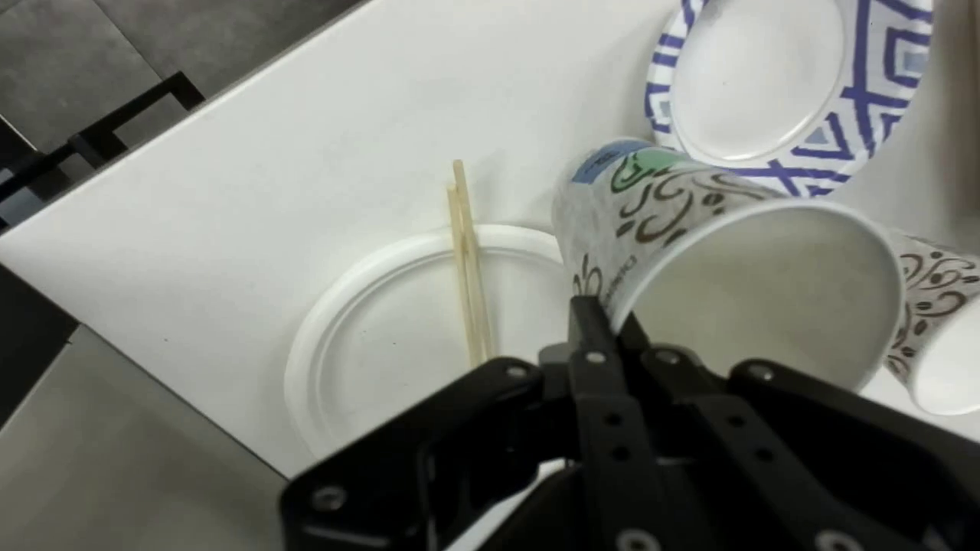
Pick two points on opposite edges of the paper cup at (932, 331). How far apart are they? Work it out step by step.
Physical size ≈ 9.2 cm
Edge pixels: (932, 244), (932, 412)
Size in the image = 412 − 244 = 168 px
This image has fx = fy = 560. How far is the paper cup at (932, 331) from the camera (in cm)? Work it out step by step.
Depth = focal length × physical size ÷ size in the image = 560 × 9.2 ÷ 168 = 30.7 cm
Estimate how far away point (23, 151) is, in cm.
113.0
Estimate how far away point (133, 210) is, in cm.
29.0
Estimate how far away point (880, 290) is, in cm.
15.9
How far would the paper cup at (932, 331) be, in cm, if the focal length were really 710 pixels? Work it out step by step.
Depth = focal length × physical size ÷ size in the image = 710 × 9.2 ÷ 168 = 38.9 cm
